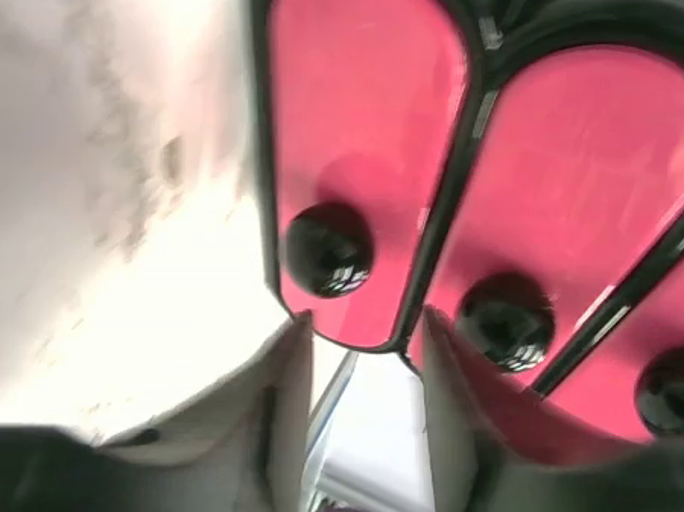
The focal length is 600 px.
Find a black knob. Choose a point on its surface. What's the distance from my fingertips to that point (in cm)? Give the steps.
Where the fingertips would meet: pixel (365, 322), depth ≈ 14.9 cm
Black knob: pixel (327, 248), depth ≈ 18.0 cm
Ahead = object depth − fingertip depth = 18.0 − 14.9 = 3.1 cm
Right of the fingertips ≈ -1.2 cm
Down from the fingertips ≈ -1.8 cm
Total distance = √(ahead² + right² + down²) = √(3.1² + (-1.2)² + (-1.8)²) = 3.8 cm
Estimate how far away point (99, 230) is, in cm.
12.7
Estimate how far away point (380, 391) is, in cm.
80.9
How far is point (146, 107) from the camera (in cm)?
12.6
